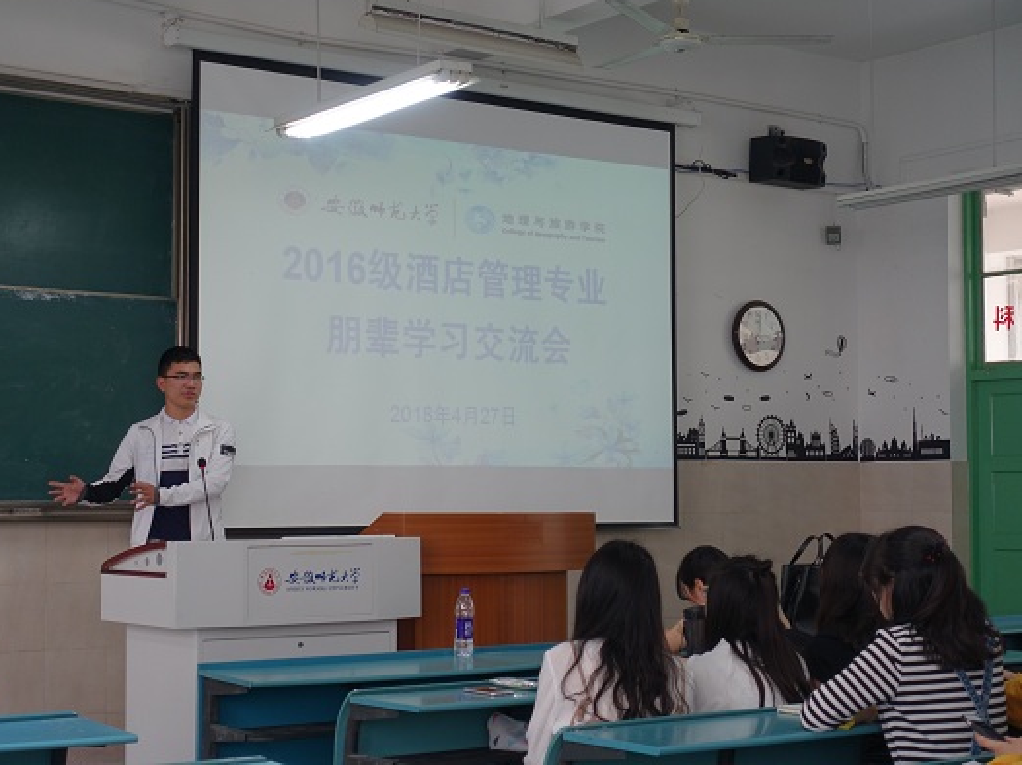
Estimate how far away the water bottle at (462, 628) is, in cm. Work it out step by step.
Edges: (465, 587), (463, 659)
Physical span: about 24.1 cm
Apparent span = sqrt((465 - 463)^2 + (659 - 587)^2) = 72 px
Focal length: about 1820 px
Depth = focal length * physical span / apparent span = 1820 * 24.1 / 72 = 609.2 cm
